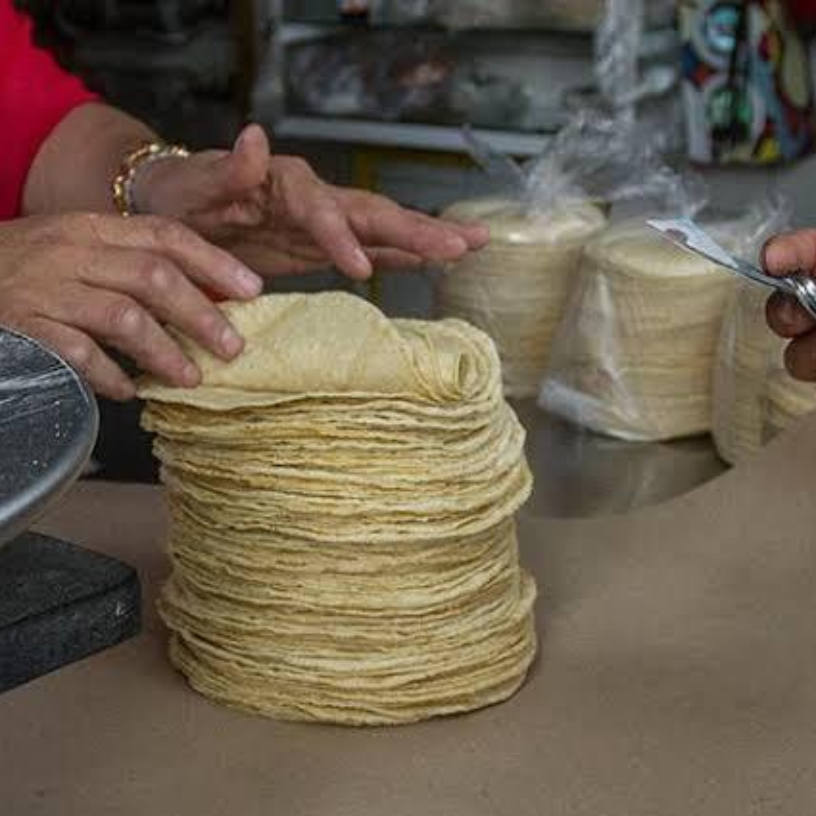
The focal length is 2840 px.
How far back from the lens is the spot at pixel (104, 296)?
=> approx. 120 cm
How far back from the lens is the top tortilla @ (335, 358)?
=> approx. 114 cm
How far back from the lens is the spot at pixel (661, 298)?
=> approx. 145 cm
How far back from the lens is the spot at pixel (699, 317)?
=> approx. 145 cm
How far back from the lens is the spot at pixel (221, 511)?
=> approx. 114 cm
